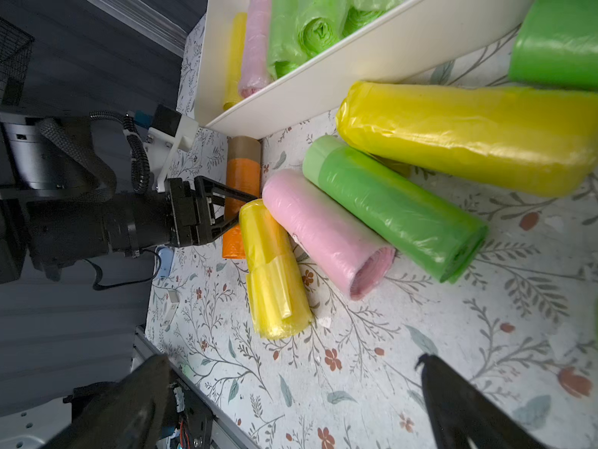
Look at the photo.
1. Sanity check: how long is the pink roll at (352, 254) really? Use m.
0.135 m.
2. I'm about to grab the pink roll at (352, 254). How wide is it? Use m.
0.046 m.
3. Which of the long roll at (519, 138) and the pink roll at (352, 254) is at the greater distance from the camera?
The pink roll.
